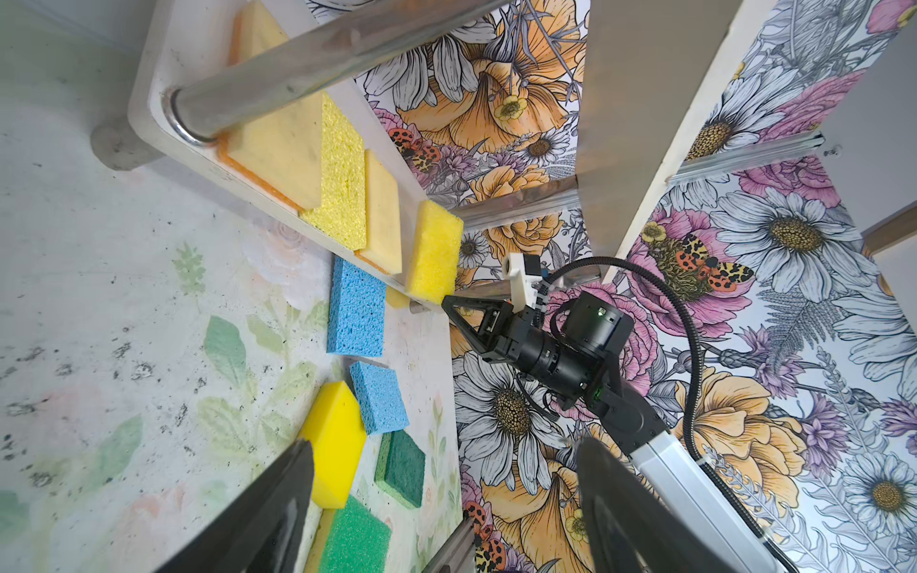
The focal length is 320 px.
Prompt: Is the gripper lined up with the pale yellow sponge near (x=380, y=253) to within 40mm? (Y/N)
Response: N

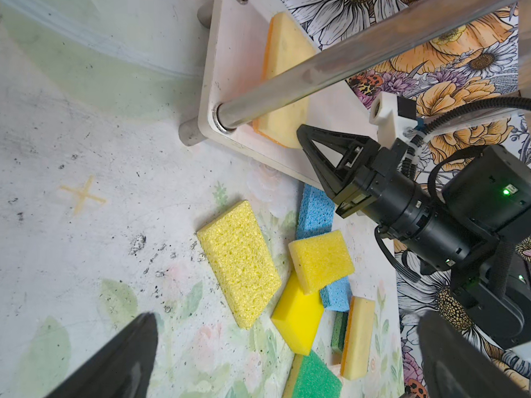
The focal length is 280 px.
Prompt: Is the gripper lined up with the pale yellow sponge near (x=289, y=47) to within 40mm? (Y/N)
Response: N

